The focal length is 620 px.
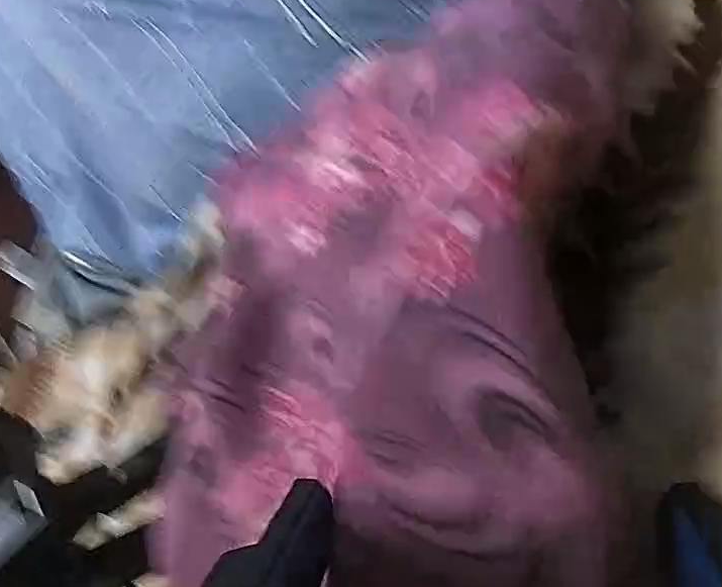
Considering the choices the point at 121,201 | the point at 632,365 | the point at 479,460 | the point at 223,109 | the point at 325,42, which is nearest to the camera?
the point at 479,460

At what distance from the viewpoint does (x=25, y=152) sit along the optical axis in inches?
27.21

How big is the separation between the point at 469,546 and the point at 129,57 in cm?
52.2

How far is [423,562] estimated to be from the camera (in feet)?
0.315

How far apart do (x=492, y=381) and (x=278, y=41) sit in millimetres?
367

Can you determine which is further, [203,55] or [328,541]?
[203,55]

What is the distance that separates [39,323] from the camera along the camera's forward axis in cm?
74.8

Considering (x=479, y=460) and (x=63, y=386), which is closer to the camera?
(x=479, y=460)

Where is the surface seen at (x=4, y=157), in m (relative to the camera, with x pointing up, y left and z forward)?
(0.187, 0.497, 0.738)

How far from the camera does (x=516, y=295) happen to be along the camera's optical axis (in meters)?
0.110

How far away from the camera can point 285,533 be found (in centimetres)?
9.4

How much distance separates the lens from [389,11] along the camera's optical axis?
350mm

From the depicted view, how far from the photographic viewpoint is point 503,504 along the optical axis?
0.308ft

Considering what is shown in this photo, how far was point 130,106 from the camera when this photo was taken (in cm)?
53.2

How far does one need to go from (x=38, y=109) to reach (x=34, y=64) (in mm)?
58

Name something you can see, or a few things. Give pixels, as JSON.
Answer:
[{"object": "garment", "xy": [419, 364]}]

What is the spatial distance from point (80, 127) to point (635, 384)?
2.044 feet

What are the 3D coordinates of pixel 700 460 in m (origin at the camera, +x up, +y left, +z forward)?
(-0.031, -0.062, 0.100)
